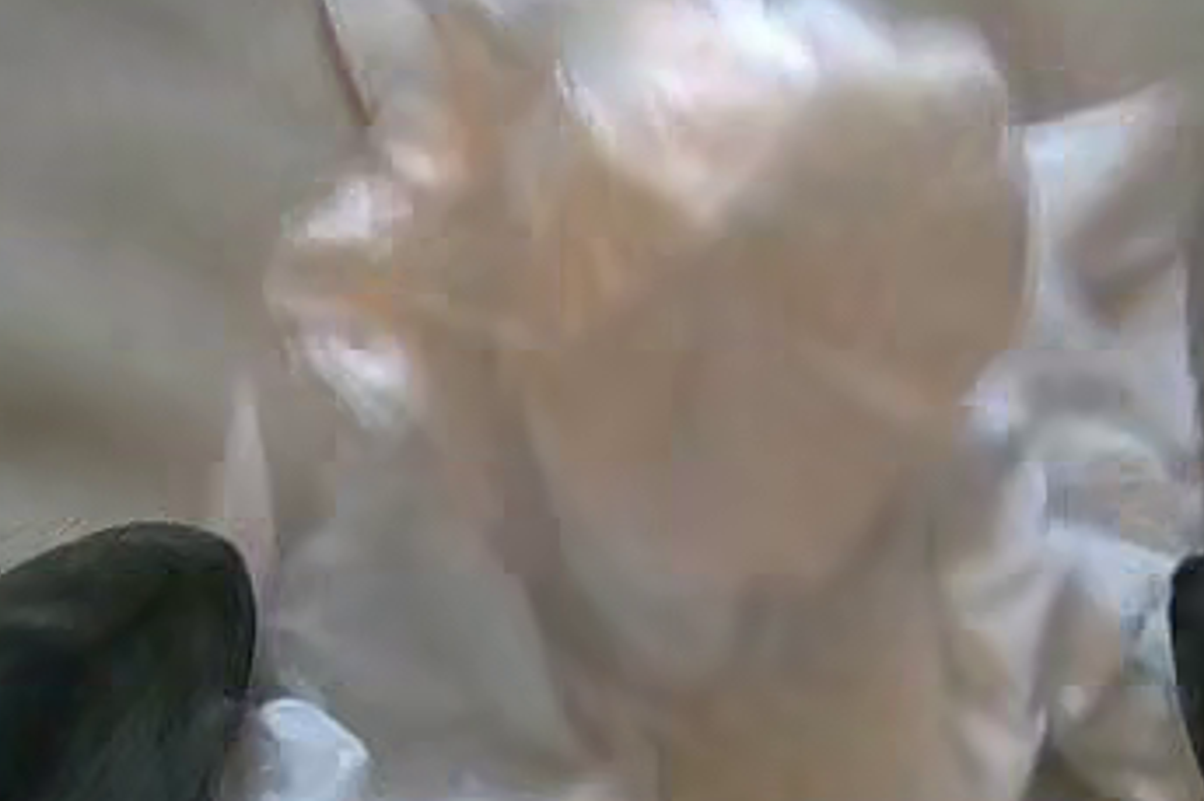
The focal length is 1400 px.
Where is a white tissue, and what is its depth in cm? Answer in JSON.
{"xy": [736, 501], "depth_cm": 9.1}
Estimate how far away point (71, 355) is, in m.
0.108
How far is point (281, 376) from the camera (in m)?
0.109
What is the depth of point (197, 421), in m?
0.109
